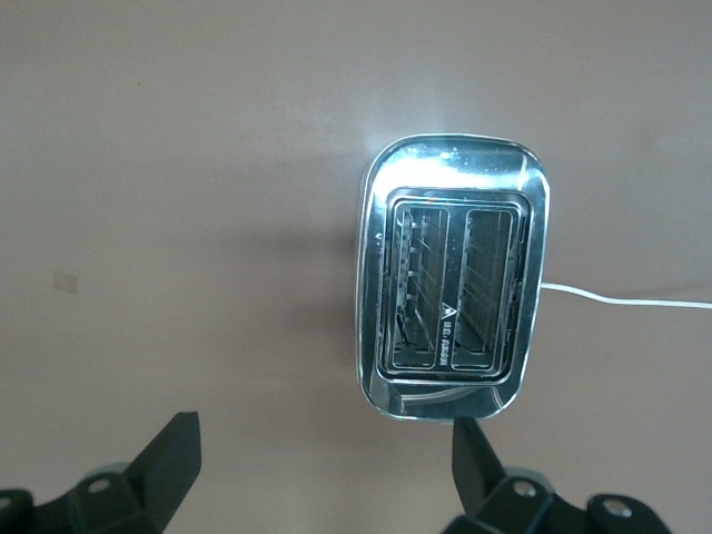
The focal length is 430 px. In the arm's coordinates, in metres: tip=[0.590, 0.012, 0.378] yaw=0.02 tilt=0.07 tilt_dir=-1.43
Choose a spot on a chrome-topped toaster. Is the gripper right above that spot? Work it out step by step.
Chrome-topped toaster: pixel (451, 289)
Where the gripper would land: (344, 260)
Error right in the image ≈ 0.094 m
Error up in the image ≈ 0.002 m
Image right, in the arm's axes = (cos(yaw), sin(yaw)) = (cos(0.02), sin(0.02)) = (1.000, 0.020)
Image up, in the arm's axes = (-sin(yaw), cos(yaw)) = (-0.020, 1.000)
Move = error right × image right + error up × image up = 0.094 × (1.000, 0.020) + 0.002 × (-0.020, 1.000) = (0.094, 0.004) m
New position = tip + move = (0.590, 0.012) + (0.094, 0.004) = (0.684, 0.016) m
Length of the move = √(0.094² + 0.004²) = 0.094 m
Lined up (within 0.02 m)? 0.094 ≥ 0.02, so no
